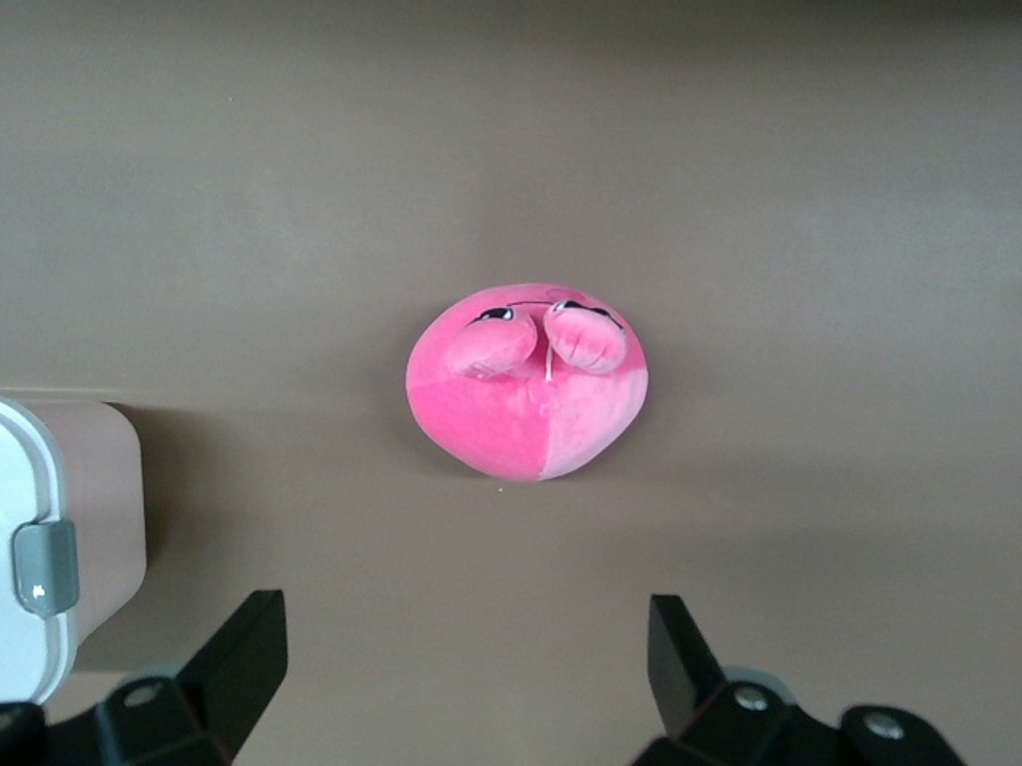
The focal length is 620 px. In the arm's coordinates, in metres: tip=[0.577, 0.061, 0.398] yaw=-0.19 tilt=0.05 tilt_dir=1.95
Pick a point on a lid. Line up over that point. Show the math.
Lid: pixel (37, 530)
Spot straight below the gripper: (507, 441)
Offset right in the image ~ -0.317 m
Offset up in the image ~ -0.053 m
Image right, in the arm's axes = (cos(yaw), sin(yaw)) = (cos(-0.19), sin(-0.19)) = (0.982, -0.189)
Image up, in the arm's axes = (-sin(yaw), cos(yaw)) = (0.189, 0.982)
Move = offset right * image right + offset up * image up = -0.317 * (0.982, -0.189) + (-0.053) * (0.189, 0.982) = (-0.321, 0.008) m
New position = tip + move = (0.577, 0.061) + (-0.321, 0.008) = (0.256, 0.069) m
Distance to move = sqrt((-0.321)**2 + 0.008**2) = 0.321 m
Lined up before moving (within 0.02 m)? 0.321 >= 0.02, so no
